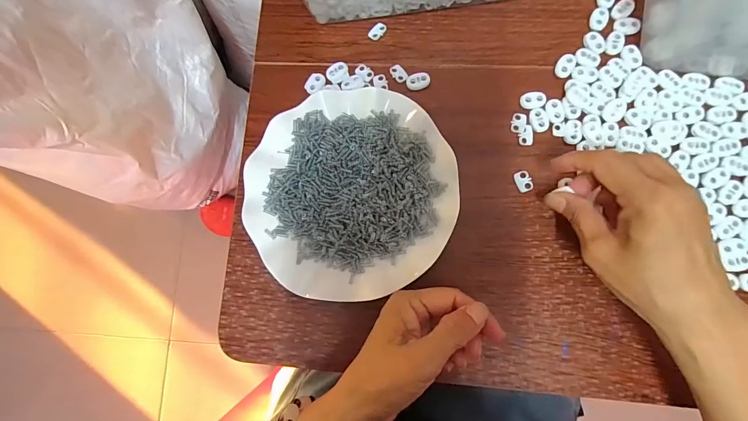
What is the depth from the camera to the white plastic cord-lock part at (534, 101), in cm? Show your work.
Edge pixels: (519, 103), (546, 97)
Physical span across the view ≈ 2.5 cm
Span in pixels = √((546 − 519)² + (103 − 97)²) = 28 px
Focal length ≈ 360 px
Depth = focal length × physical span ÷ span in pixels = 360 × 2.5 ÷ 28 = 32.1 cm
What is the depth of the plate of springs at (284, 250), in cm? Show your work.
Edge pixels: (244, 194), (460, 194)
Physical span across the view ≈ 19.4 cm
Span in pixels = 460 − 244 = 216 px
Depth = focal length × physical span ÷ span in pixels = 360 × 19.4 ÷ 216 = 32.3 cm
